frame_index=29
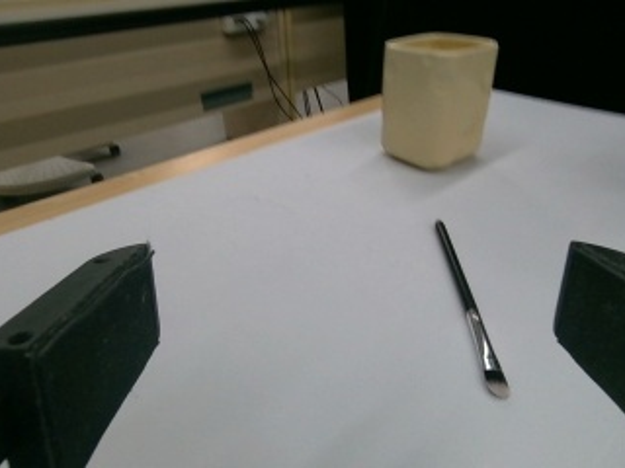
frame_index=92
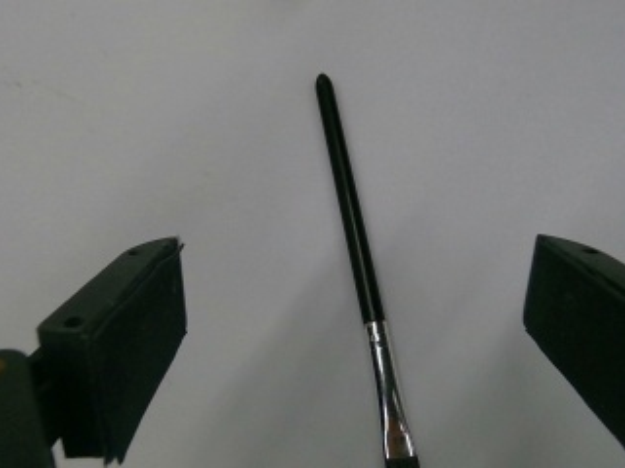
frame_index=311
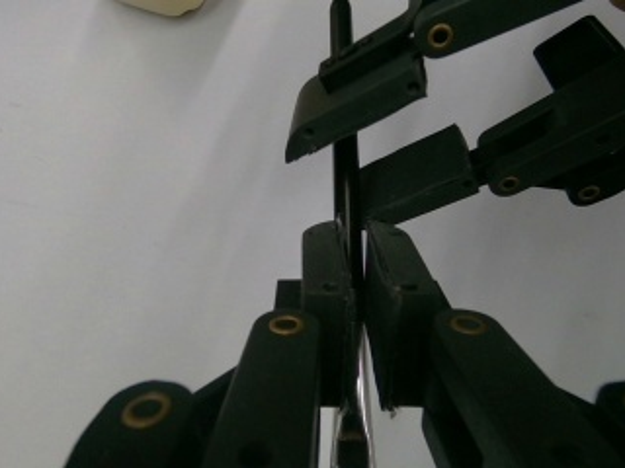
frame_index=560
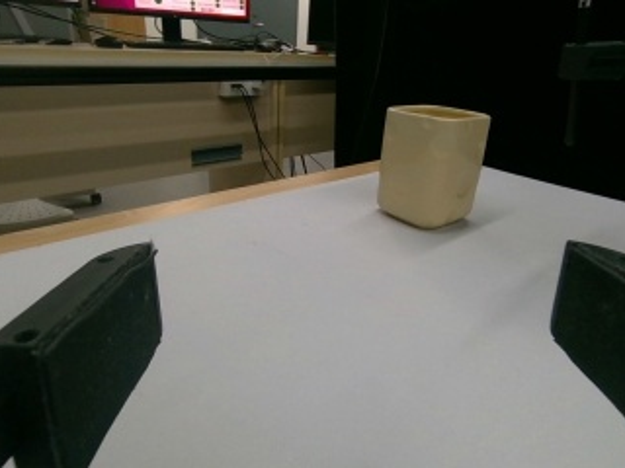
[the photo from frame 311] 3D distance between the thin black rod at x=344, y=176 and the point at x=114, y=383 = 0.18 meters.
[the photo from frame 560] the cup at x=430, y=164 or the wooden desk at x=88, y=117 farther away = The wooden desk.
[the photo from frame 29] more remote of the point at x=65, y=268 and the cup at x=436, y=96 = The cup at x=436, y=96.
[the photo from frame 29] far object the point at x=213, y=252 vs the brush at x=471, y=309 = The point at x=213, y=252.
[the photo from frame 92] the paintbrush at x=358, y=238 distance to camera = 0.15 meters.
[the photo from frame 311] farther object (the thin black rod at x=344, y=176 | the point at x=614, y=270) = The point at x=614, y=270.
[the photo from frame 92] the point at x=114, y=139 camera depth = 0.19 meters.
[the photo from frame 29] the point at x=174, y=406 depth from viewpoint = 0.21 meters.
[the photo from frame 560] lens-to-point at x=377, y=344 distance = 0.26 meters.
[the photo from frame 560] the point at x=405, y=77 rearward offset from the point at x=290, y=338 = 0.91 meters.
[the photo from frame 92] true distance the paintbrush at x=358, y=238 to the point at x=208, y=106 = 0.09 meters.
